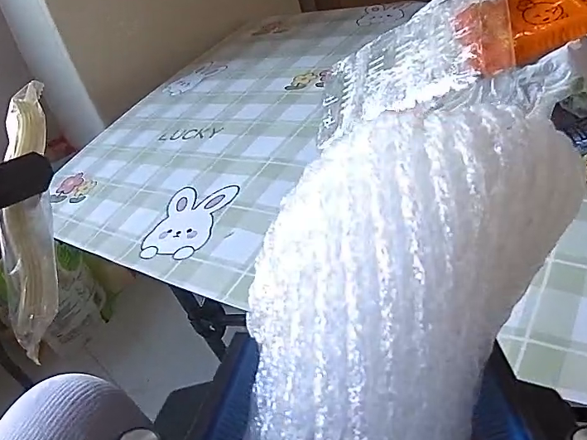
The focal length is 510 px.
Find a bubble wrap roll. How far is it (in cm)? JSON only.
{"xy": [403, 284], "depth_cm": 10.4}
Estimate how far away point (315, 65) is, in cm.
62.0
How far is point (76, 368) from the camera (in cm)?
97.6
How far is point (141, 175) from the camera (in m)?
0.511
